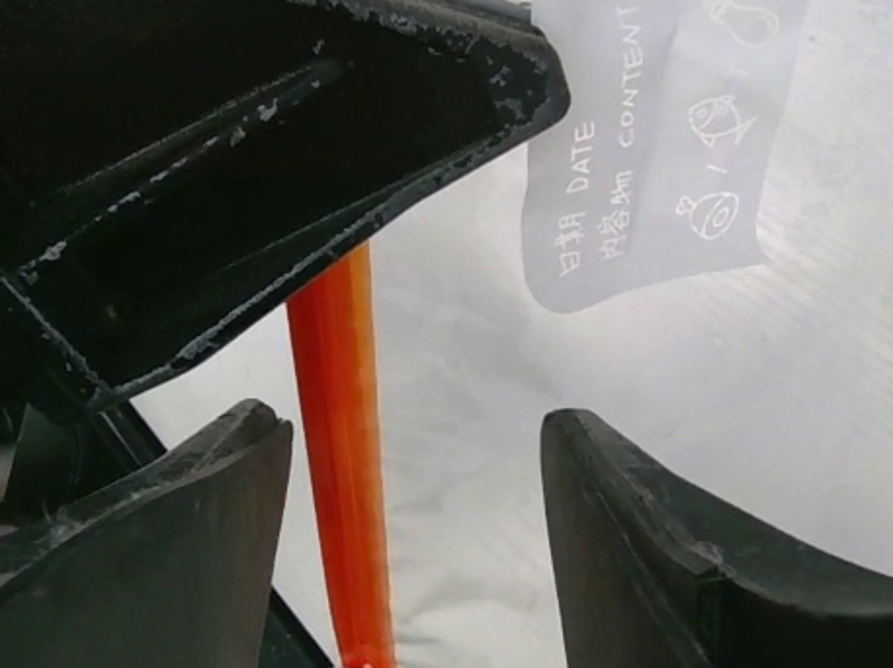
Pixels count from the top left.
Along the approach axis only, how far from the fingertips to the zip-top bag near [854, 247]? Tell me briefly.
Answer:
That'd be 4.7 in.
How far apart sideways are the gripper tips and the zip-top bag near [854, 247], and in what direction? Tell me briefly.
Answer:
From here, 5.8 in right.
